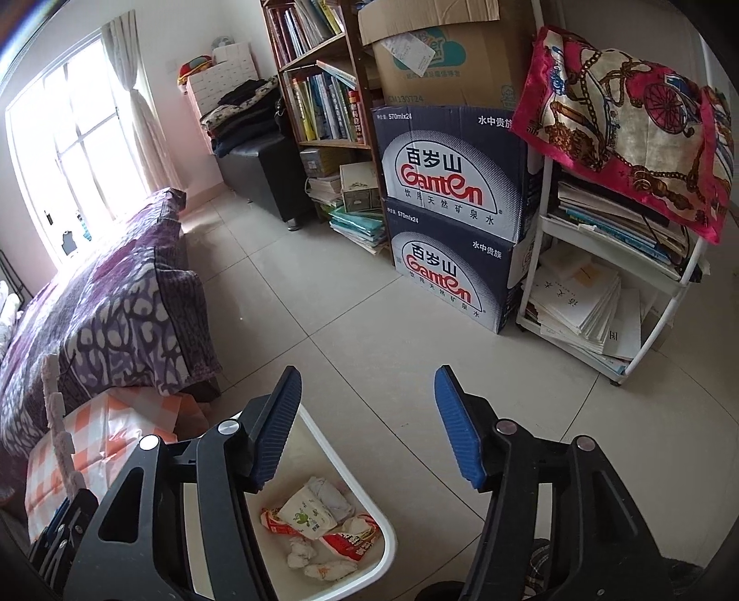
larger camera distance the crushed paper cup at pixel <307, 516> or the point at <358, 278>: the point at <358, 278>
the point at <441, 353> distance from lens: 24 inches
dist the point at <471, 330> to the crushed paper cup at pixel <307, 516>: 20 inches
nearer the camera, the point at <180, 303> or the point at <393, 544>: the point at <393, 544>
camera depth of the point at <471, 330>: 25 inches
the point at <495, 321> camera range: 23 inches
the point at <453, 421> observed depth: 3 inches
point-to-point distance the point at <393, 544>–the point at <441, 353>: 19 inches
